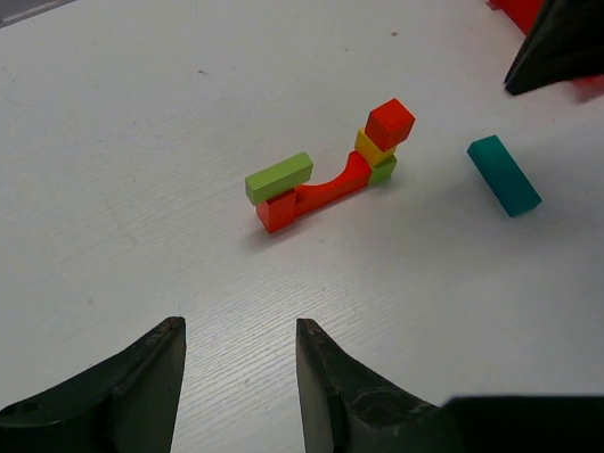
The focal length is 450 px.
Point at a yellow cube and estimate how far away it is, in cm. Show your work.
Location: (366, 147)
Opposite edges: (355, 140), (387, 159)
Size in pixels = √((387 − 355)² + (159 − 140)²) = 37 px
True size ≈ 3.1 cm
Distance = focal length × true size / size in pixels = 450 × 3.1 / 37 = 37.7 cm
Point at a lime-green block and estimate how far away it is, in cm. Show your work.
Location: (290, 173)
Opposite edges: (247, 193), (312, 163)
Size in pixels = √((312 − 247)² + (193 − 163)²) = 72 px
True size ≈ 5.2 cm
Distance = focal length × true size / size in pixels = 450 × 5.2 / 72 = 32.5 cm
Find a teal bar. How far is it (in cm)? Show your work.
Location: (517, 196)
Opposite edges: (480, 140), (527, 210)
Size in pixels = √((527 − 480)² + (210 − 140)²) = 84 px
True size ≈ 7.5 cm
Distance = focal length × true size / size in pixels = 450 × 7.5 / 84 = 40.2 cm
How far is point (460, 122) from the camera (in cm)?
42.4
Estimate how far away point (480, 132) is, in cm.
41.9
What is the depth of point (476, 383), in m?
0.336
